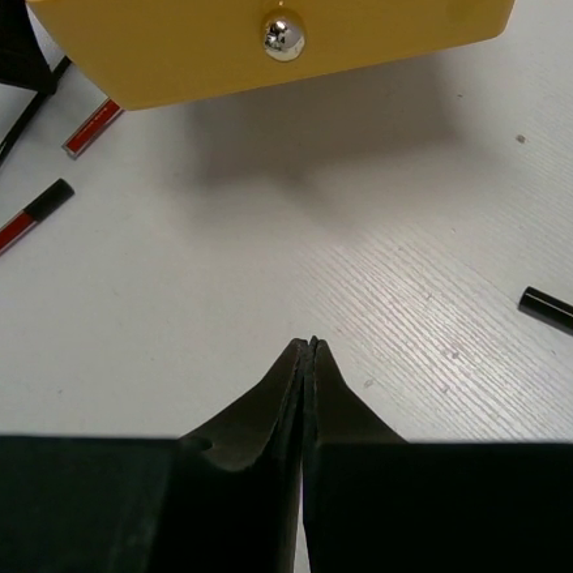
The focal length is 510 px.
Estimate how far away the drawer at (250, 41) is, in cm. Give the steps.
Real size ~ 20.7 cm
Opposite edges: (58, 41), (471, 41)
Size in pixels = 471 - 58 = 413 px
Depth = focal length * real size / size in pixels = 510 * 20.7 / 413 = 25.6 cm
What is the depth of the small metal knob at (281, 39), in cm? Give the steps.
Real size ~ 1.9 cm
Opposite edges: (264, 39), (304, 39)
Size in pixels = 304 - 264 = 40 px
Depth = focal length * real size / size in pixels = 510 * 1.9 / 40 = 24.2 cm
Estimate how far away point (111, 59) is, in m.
0.257
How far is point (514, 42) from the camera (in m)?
0.374
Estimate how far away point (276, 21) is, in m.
0.236
